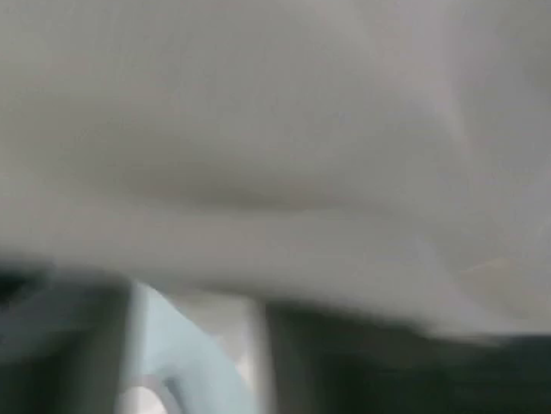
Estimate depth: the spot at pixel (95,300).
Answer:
Depth: 9.5 centimeters.
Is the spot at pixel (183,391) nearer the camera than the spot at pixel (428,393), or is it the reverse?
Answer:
The spot at pixel (428,393) is nearer.
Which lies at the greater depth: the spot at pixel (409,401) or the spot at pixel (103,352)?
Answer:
Farther: the spot at pixel (103,352)
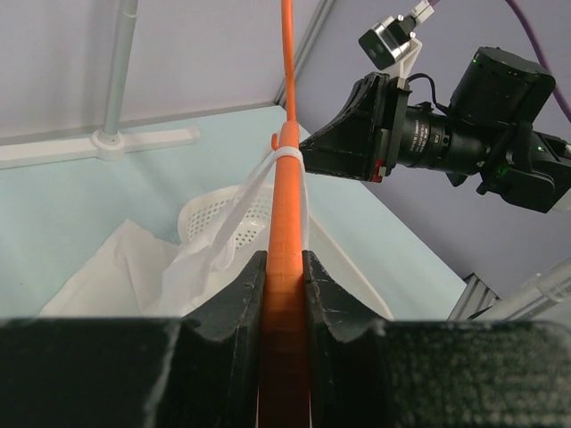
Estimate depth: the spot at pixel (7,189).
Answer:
Depth: 50.4 centimeters.
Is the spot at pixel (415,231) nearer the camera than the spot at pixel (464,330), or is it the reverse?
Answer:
The spot at pixel (464,330) is nearer.
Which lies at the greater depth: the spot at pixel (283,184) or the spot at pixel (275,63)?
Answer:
Farther: the spot at pixel (275,63)
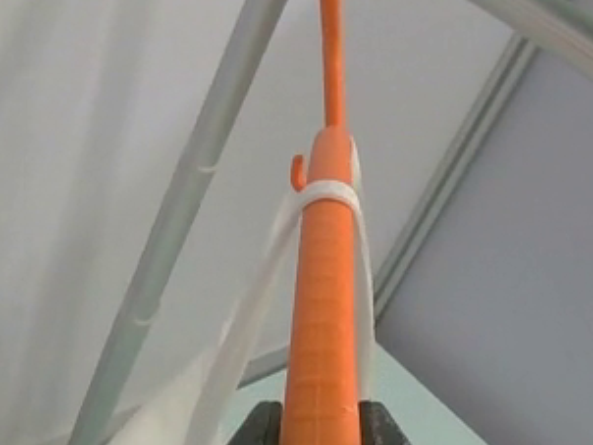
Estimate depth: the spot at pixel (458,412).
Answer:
Depth: 103.9 centimeters.
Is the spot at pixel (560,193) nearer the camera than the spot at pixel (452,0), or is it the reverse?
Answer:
The spot at pixel (452,0) is nearer.
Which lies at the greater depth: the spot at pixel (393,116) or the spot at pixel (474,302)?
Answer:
Farther: the spot at pixel (474,302)
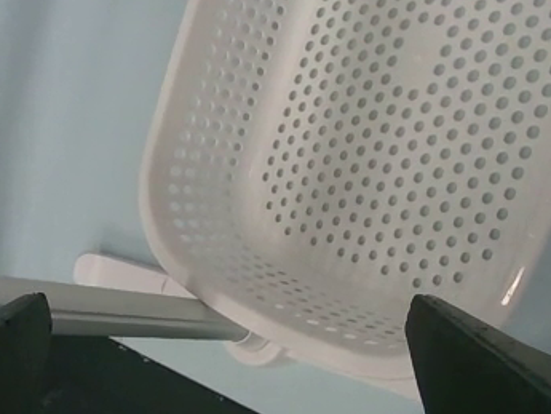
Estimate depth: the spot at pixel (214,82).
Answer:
Depth: 41.5 centimeters.
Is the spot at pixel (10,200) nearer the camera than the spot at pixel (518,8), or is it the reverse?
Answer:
The spot at pixel (518,8) is nearer.
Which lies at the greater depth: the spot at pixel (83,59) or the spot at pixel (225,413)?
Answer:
Farther: the spot at pixel (83,59)
